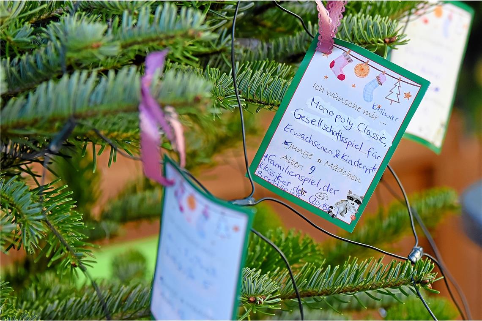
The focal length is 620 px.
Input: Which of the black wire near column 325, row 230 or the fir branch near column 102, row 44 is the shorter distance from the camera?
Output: The fir branch
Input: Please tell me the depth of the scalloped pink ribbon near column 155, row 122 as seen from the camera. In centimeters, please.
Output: Approx. 45.8 cm
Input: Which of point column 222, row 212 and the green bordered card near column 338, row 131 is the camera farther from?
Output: The green bordered card near column 338, row 131
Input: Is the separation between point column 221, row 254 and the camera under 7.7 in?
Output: No
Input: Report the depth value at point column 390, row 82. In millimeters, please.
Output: Approx. 578 mm
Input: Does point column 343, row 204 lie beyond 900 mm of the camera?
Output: No
